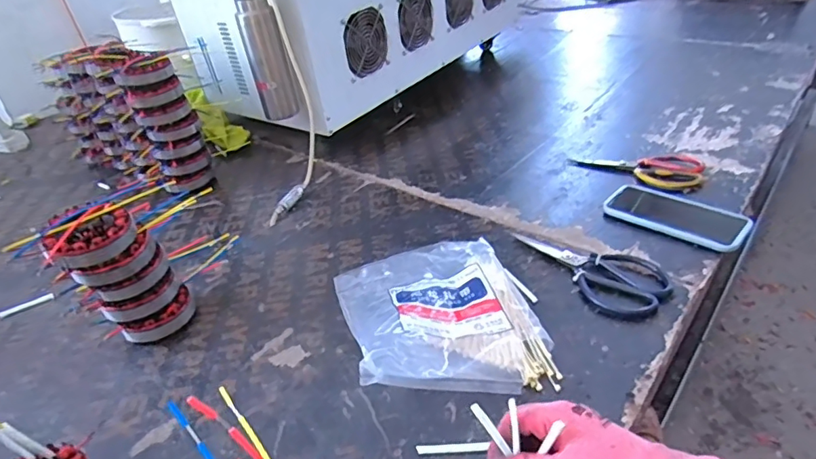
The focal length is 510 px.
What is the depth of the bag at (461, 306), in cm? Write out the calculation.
Edges: (344, 318), (539, 318)
Actual size across the view ≈ 21.5 cm
Apparent size = 539 − 344 = 195 px
Depth = focal length × actual size ÷ apparent size = 510 × 21.5 ÷ 195 = 56.2 cm
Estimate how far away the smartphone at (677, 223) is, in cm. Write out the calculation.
Edges: (607, 198), (746, 238)
Actual size across the view ≈ 19.3 cm
Apparent size = √((746 − 607)² + (238 − 198)²) = 145 px
Depth = focal length × actual size ÷ apparent size = 510 × 19.3 ÷ 145 = 67.9 cm
